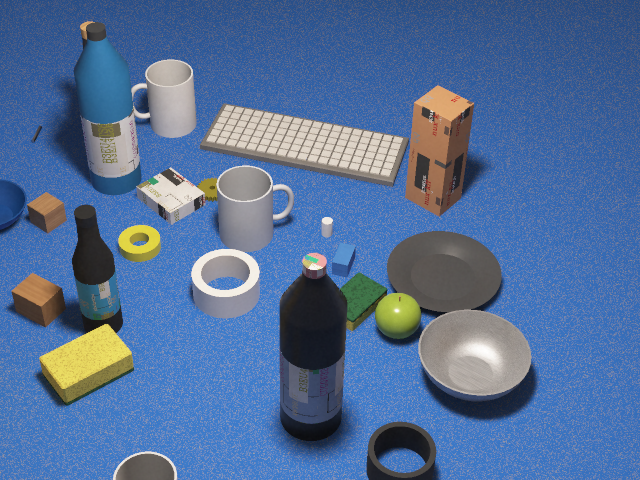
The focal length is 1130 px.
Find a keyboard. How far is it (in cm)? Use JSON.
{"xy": [306, 144], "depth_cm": 203.2}
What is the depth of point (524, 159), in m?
2.041
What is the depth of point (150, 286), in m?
1.791
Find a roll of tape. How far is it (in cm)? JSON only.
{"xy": [402, 439], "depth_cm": 156.3}
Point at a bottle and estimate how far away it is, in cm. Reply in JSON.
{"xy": [312, 352], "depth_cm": 145.0}
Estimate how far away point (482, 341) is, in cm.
170.2
